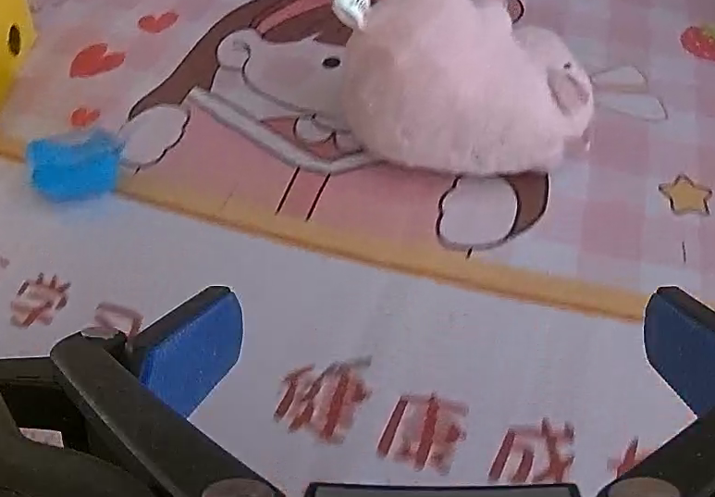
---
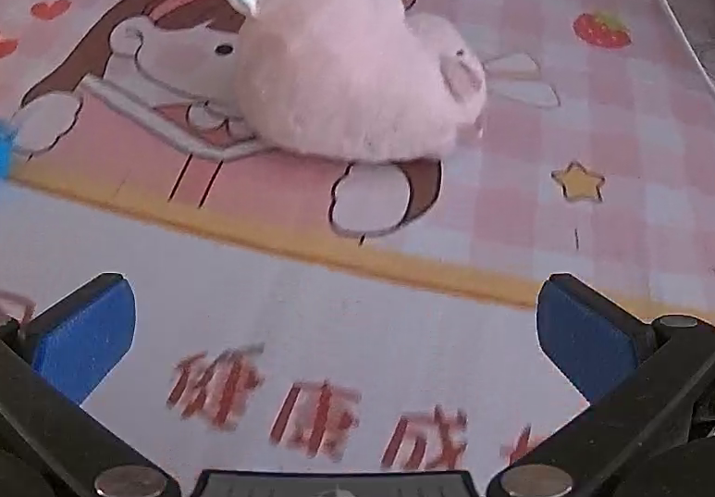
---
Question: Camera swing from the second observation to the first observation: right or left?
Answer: left

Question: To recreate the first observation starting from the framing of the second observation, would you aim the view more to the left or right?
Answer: left

